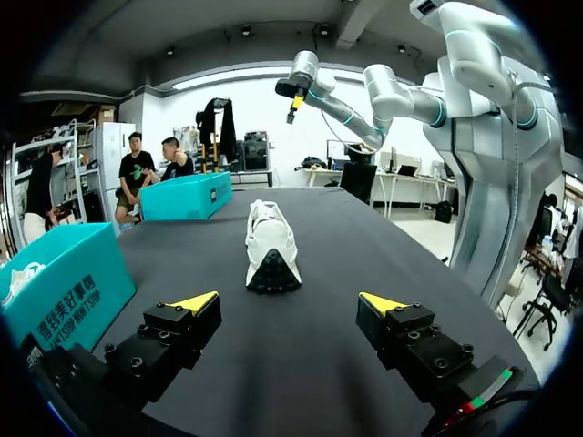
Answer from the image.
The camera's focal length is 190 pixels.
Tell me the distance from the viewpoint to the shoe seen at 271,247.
28.1 cm.
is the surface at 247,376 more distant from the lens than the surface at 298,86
No.
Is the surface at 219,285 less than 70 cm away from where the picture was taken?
Yes.
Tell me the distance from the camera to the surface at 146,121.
244.9 cm.
